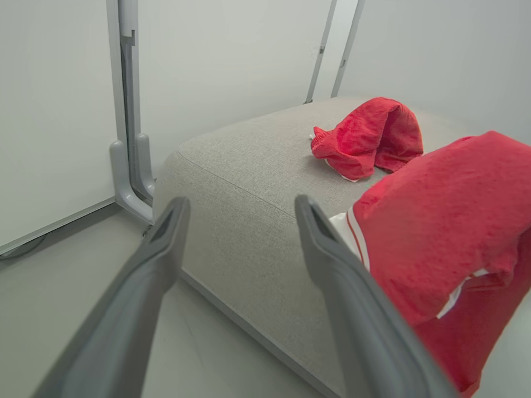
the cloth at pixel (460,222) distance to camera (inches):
7.4
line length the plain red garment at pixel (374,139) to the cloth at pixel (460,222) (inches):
9.9
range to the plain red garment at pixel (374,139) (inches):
16.4
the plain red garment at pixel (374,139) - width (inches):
5.9
